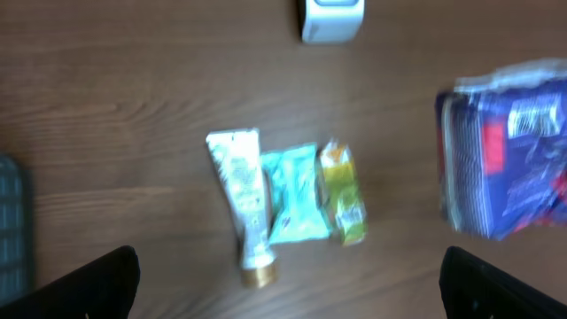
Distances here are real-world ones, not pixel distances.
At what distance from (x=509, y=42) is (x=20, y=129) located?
819 millimetres

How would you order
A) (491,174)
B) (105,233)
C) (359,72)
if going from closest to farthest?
(491,174), (105,233), (359,72)

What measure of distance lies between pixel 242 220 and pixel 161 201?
0.12m

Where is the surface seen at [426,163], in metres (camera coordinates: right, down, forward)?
(0.238, 0.006, 0.480)

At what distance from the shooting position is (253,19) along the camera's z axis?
1.509ft

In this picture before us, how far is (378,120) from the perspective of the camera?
475mm

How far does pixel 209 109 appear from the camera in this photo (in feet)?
1.42

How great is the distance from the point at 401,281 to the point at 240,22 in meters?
0.48

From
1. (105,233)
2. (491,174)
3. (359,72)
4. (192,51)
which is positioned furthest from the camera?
(359,72)

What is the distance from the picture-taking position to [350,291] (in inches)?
17.15

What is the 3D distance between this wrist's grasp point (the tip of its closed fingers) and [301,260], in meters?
0.35

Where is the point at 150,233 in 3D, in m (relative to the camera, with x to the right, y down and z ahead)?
(-0.188, 0.102, 0.399)

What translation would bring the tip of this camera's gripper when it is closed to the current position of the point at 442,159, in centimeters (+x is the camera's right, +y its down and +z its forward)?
(12.9, -3.4, 13.7)

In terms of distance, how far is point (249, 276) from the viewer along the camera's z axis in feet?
1.22

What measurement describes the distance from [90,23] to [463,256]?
0.53m

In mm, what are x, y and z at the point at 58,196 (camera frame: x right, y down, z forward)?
(-307, 49, 385)

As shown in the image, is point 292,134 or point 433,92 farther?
point 433,92

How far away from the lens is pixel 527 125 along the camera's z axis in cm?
19.5

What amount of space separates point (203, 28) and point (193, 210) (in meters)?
0.28

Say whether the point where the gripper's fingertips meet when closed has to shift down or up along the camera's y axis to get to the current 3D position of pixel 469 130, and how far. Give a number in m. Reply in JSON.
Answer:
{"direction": "up", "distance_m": 0.054}

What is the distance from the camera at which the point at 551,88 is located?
0.648ft

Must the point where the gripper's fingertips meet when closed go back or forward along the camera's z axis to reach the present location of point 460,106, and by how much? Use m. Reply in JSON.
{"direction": "forward", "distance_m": 0.107}

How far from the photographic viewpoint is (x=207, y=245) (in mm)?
409

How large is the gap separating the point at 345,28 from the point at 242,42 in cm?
16.3

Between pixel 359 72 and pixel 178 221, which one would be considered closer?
pixel 178 221

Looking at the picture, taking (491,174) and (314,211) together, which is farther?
(314,211)

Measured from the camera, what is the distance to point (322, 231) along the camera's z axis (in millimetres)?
418
